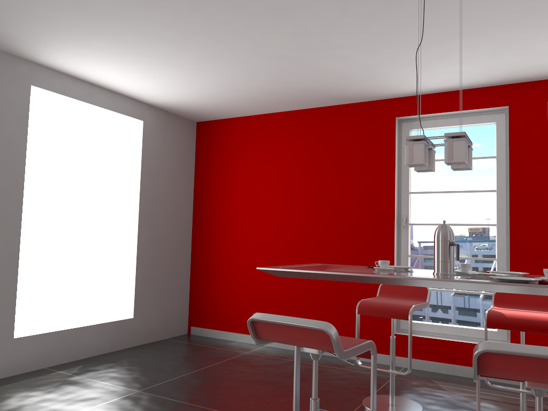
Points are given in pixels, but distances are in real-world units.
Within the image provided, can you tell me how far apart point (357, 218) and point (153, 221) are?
2.22 m

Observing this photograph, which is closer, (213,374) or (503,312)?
(503,312)

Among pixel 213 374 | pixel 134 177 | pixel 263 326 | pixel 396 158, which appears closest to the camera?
pixel 263 326

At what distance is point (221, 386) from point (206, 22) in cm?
270

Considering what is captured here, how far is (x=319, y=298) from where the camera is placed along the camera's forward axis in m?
4.94

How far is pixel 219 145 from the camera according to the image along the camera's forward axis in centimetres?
573

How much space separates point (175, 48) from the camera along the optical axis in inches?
144

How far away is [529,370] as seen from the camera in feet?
4.83

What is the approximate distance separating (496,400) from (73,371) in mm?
3407

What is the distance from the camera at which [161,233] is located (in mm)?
5358

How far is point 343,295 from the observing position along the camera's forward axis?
15.8 feet

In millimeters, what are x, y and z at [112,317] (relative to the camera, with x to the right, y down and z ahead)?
(-1704, 1174, 4994)

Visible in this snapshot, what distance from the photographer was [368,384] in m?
3.88

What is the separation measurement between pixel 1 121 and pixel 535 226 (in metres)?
4.48

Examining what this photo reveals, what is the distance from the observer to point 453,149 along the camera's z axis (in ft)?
7.94

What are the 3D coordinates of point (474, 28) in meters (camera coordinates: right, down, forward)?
(1.34, -1.18, 3.16)

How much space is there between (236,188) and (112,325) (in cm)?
200

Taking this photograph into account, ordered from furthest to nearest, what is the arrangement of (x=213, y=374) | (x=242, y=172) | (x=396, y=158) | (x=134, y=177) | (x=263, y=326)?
1. (x=242, y=172)
2. (x=134, y=177)
3. (x=396, y=158)
4. (x=213, y=374)
5. (x=263, y=326)

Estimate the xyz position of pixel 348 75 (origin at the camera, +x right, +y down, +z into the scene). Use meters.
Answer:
(0.65, -1.13, 4.13)

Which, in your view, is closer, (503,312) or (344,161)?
(503,312)

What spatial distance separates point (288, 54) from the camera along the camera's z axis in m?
3.69

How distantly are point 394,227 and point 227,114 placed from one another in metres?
2.33

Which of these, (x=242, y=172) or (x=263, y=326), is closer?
(x=263, y=326)
